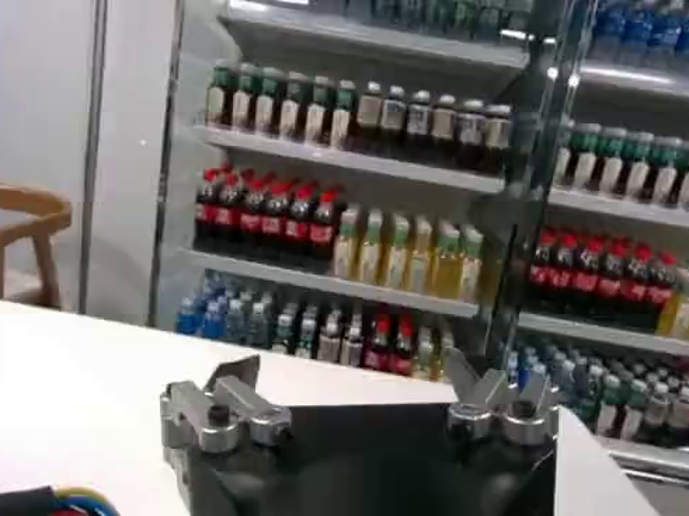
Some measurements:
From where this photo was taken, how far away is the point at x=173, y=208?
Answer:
approx. 130.6 centimeters
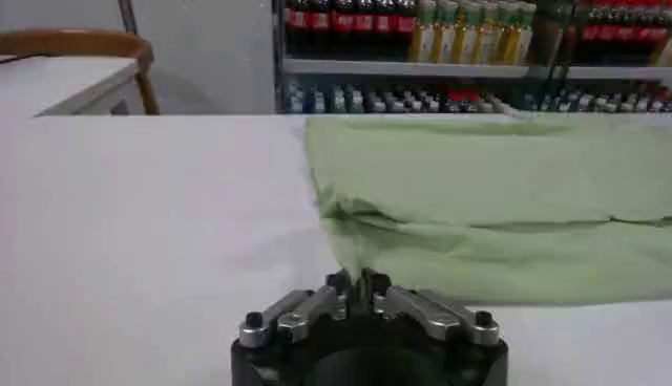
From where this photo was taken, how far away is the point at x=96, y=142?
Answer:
approx. 39.0 centimeters
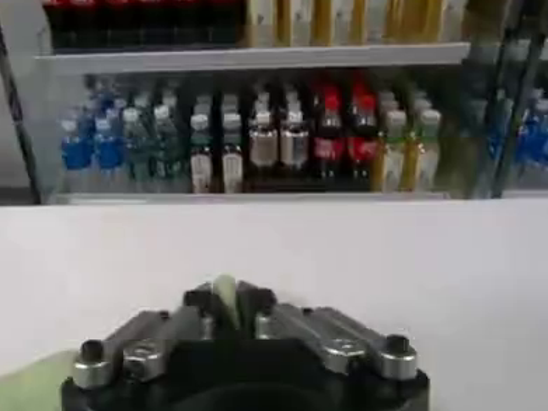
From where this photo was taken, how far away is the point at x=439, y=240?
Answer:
approx. 27.0 centimeters
